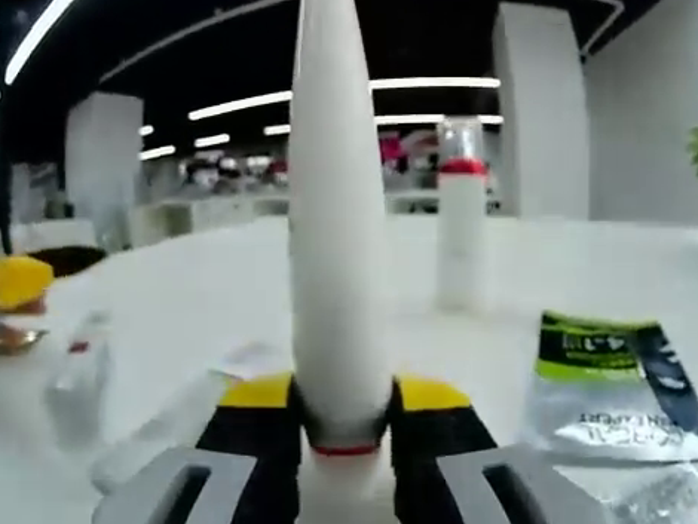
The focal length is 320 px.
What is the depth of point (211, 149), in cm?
478.8
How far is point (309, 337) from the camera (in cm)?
8.8
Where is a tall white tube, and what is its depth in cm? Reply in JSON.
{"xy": [339, 208], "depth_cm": 8.7}
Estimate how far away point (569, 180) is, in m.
2.144
